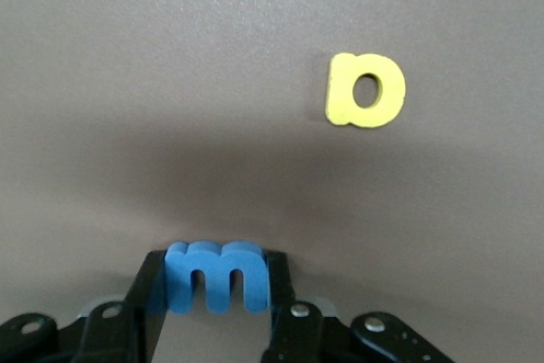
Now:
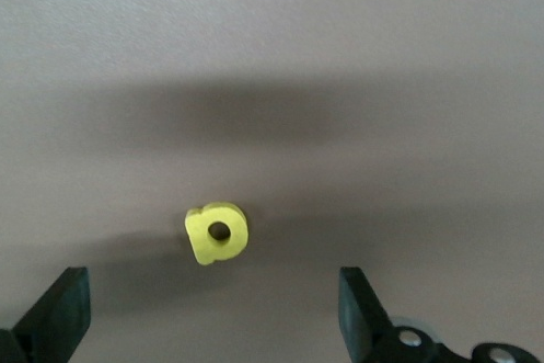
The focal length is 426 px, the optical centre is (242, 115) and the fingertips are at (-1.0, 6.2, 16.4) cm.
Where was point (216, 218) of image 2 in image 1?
[371, 68]
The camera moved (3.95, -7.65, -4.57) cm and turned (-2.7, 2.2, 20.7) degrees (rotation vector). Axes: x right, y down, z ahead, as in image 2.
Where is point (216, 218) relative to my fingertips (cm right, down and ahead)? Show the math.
In image 1: (371, 68)
Lens distortion: small
With the camera's turn undone = (371, 68) rotated by (2.7, -2.2, -20.7) degrees = (326, 9)
Disparity in y = 9 − 218 = -209 px
Pixels from centre = 9 − 115 = -106 px
Depth = (focal length × move down − pixels from centre × move ahead) ÷ disparity = (426 × (-7.65) − (-106) × (-4.57)) ÷ (-209) = (-3258.9 − 484.42) ÷ (-209) = -3743.32 ÷ (-209) = 17.9 cm
Right of the camera = (x − centre x) × depth ÷ focal length = (216 − 242) × 17.9 ÷ 426 = -1.1 cm
Down from the camera = (y − centre y) × depth ÷ focal length = (218 − 115) × 17.9 ÷ 426 = 4.3 cm
From the fingertips = (right, down, depth) − fingertips = (-1.1, 4.3, 17.9) − (-1.0, 6.2, 16.4) = (-0.1, -1.9, 1.5) cm
Is that point where the fingertips would close? no
